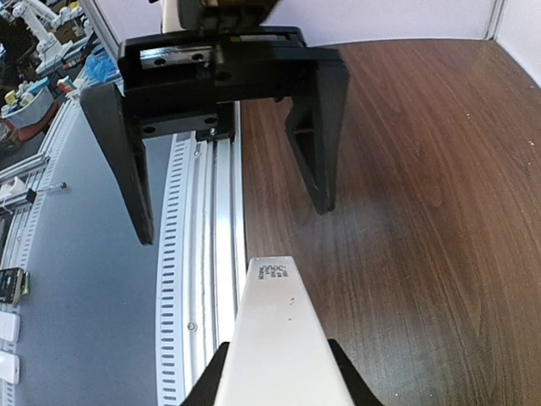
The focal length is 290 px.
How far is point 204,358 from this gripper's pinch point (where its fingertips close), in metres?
0.261

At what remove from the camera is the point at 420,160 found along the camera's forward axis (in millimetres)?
392

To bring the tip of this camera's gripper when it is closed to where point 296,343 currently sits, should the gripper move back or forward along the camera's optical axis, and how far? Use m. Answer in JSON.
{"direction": "back", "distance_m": 0.022}

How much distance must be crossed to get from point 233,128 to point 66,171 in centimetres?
39.7

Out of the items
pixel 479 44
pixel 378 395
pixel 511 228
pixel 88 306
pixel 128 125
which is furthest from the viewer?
pixel 479 44

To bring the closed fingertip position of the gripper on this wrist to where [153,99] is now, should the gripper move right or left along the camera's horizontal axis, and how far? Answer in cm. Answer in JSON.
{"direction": "left", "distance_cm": 7.1}

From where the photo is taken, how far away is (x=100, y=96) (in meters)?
0.106

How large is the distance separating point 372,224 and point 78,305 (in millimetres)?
453

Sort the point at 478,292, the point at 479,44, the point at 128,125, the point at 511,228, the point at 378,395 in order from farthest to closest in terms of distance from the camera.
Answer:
the point at 479,44
the point at 511,228
the point at 478,292
the point at 378,395
the point at 128,125

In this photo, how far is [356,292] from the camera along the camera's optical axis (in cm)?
31.7

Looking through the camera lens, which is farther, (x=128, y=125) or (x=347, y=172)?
(x=347, y=172)

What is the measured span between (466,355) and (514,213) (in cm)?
22.0

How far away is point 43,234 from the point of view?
0.439m

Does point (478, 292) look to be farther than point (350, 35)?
No

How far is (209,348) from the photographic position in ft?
1.007

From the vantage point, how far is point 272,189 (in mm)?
407

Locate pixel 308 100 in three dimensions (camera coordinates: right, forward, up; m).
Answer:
(0.019, 0.151, 0.055)

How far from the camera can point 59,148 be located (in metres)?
0.567

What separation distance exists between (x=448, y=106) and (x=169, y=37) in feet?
1.628

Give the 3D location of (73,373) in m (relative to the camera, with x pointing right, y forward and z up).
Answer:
(-0.300, 0.300, -0.257)

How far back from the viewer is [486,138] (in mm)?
393

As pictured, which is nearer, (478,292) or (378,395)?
(378,395)

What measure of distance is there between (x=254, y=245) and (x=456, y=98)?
45.6 centimetres

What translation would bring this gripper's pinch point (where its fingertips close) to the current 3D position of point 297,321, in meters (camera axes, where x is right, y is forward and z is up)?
(0.005, -0.009, 0.017)

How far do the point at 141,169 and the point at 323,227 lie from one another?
265 mm

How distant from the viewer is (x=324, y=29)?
0.581m

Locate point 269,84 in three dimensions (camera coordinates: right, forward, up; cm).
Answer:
(-0.3, 15.8, 6.8)
